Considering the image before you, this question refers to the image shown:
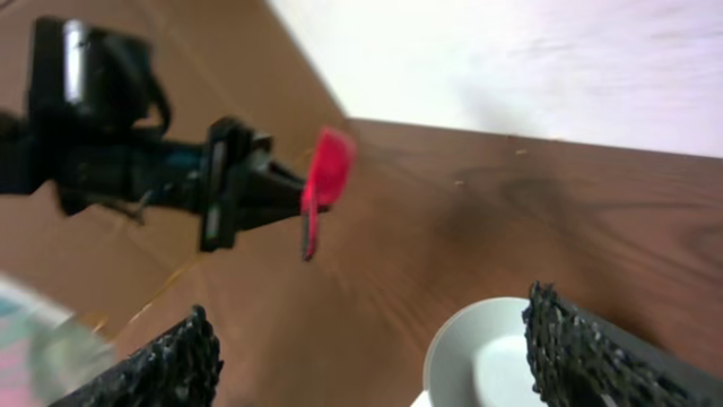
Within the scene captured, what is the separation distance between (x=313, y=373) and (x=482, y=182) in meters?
0.349

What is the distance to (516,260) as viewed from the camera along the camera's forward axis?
414 mm

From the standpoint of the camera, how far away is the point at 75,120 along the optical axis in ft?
0.784

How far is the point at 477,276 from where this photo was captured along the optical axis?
1.407 ft

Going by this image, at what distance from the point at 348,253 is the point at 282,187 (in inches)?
12.81

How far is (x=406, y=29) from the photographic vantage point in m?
0.571

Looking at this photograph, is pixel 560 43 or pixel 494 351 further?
pixel 560 43

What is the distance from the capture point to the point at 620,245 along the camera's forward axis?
36.2 cm

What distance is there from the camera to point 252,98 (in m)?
0.898

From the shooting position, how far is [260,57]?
88.1 centimetres

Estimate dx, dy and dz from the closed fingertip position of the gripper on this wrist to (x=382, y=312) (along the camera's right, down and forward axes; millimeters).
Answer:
(31, 107, 374)

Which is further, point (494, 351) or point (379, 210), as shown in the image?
point (379, 210)

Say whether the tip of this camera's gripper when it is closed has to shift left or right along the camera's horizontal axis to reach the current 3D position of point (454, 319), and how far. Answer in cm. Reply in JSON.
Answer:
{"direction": "right", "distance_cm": 8.1}

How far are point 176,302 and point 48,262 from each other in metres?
0.272

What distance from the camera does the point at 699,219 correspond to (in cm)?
33.9

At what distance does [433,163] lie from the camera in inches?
25.20

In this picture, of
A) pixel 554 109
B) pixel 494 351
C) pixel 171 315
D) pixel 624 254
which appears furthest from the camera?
pixel 171 315

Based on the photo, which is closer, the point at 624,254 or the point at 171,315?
the point at 624,254

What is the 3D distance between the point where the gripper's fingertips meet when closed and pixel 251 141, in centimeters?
23.7

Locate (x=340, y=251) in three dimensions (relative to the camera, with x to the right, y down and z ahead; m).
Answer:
(-0.029, 0.082, 0.606)

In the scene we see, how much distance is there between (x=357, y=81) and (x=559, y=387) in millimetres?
806

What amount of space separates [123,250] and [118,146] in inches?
27.23

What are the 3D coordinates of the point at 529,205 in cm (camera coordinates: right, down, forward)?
(21.5, 0.5, 46.0)

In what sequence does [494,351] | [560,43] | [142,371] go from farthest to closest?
[560,43]
[494,351]
[142,371]

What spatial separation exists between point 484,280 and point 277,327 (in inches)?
12.52

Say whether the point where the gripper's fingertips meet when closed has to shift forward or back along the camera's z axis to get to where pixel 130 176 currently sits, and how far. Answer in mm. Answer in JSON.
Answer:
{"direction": "forward", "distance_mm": 166}

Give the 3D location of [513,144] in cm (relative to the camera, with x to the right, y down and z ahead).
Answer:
(23.6, -8.7, 55.5)
